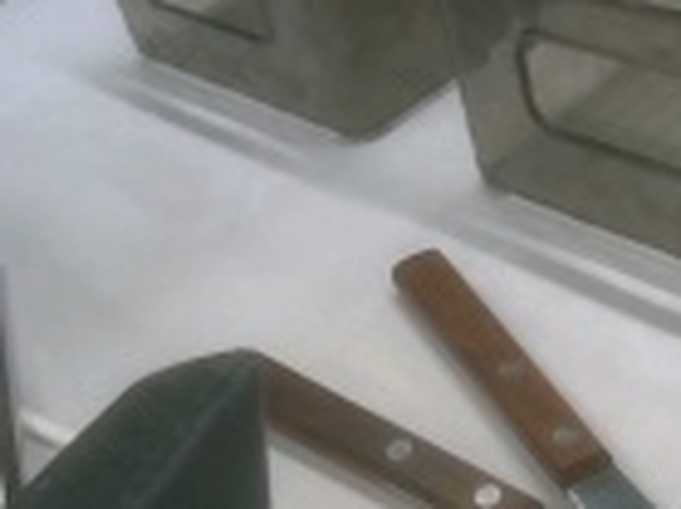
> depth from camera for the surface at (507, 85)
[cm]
I'd estimate 30.1cm.
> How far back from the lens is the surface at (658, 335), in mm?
266mm or so.
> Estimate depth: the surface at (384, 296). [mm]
I'd say 310mm.
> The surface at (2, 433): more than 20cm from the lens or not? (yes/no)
yes
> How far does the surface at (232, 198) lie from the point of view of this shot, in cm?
The depth is 37.5cm.
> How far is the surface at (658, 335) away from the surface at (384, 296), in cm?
Estimated: 8.2cm.
